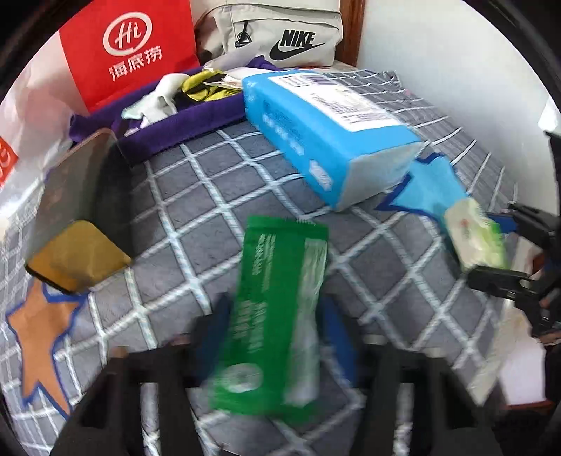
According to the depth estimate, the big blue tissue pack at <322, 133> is 11.9 centimeters from the camera.
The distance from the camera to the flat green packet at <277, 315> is 11.0 centimeters.
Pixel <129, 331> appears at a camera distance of 10.8 centimeters.
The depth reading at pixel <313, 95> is 14.2 centimeters.
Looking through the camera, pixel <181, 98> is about 22.1 centimeters away.
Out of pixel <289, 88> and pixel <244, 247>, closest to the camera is pixel <244, 247>.
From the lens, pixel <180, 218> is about 15.1 centimeters away.
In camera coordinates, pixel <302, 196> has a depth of 16.3 centimeters.
